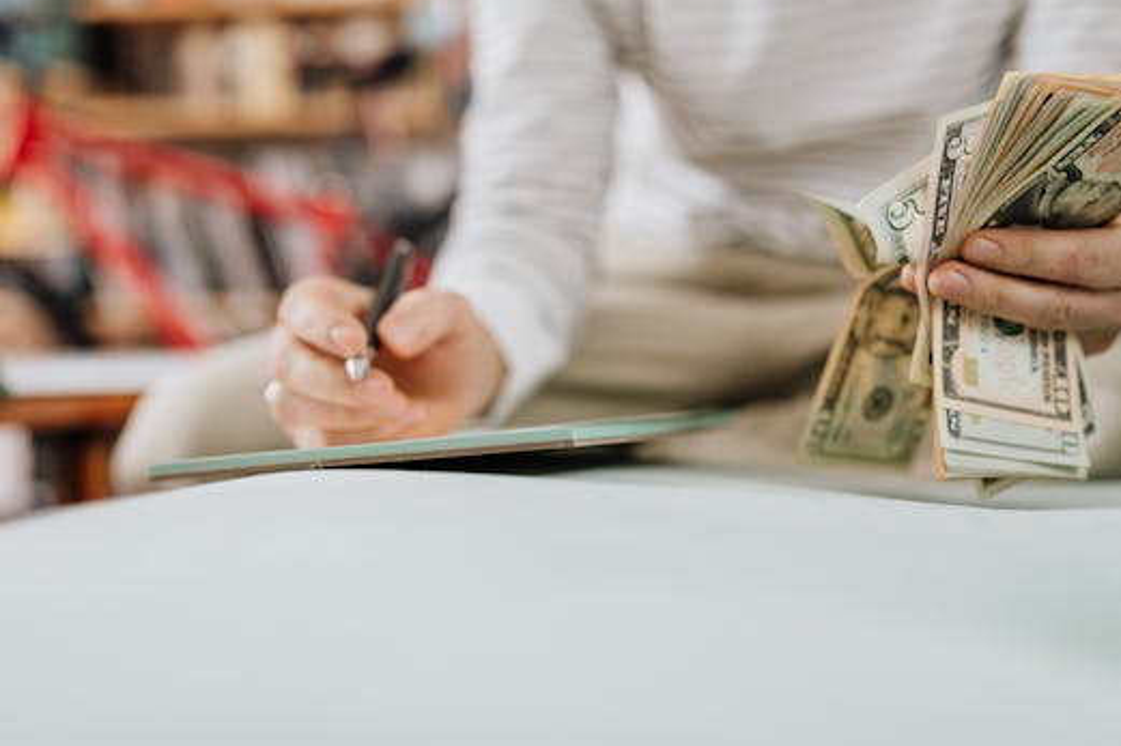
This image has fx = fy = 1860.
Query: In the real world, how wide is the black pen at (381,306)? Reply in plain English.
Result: About 9 millimetres, judging by the image.
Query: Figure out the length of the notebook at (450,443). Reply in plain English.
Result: My estimate is 235 millimetres.
